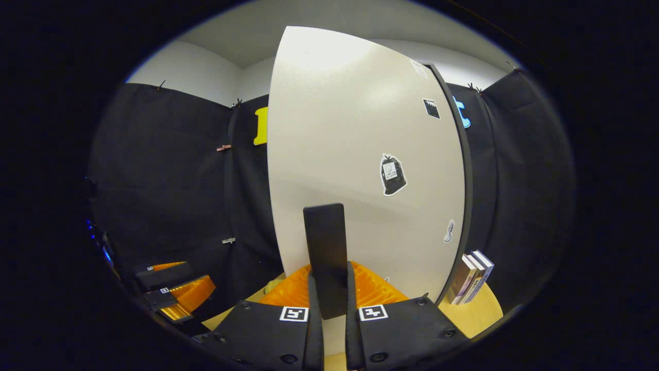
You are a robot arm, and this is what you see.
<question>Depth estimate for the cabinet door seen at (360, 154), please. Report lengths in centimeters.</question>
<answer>14.1 centimeters</answer>
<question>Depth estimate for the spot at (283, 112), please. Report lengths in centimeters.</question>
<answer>12.1 centimeters</answer>
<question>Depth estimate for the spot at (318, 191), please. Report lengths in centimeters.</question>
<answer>13.1 centimeters</answer>
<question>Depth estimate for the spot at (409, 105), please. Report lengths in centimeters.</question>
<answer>15.2 centimeters</answer>
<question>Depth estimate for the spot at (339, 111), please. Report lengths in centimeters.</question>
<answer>13.3 centimeters</answer>
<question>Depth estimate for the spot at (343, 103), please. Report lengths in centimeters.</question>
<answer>13.4 centimeters</answer>
